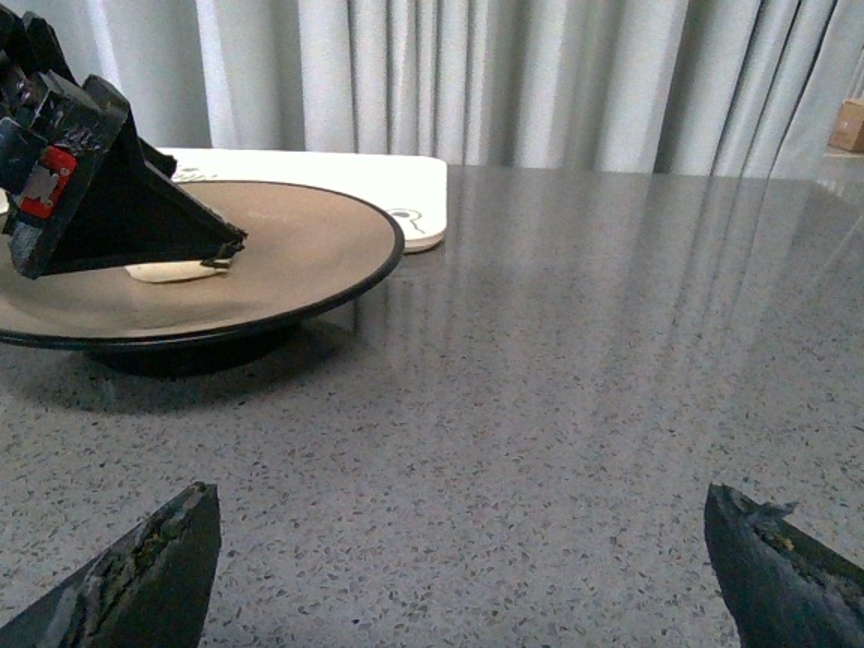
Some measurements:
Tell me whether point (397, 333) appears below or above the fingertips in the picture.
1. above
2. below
1
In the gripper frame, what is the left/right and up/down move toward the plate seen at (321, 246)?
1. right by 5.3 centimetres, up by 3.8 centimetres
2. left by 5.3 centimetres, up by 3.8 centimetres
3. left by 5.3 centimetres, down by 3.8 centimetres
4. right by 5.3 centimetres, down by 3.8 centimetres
3
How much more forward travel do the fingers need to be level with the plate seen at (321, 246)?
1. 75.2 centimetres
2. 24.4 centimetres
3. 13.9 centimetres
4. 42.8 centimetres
2
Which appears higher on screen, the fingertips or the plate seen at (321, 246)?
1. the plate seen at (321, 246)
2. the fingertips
1
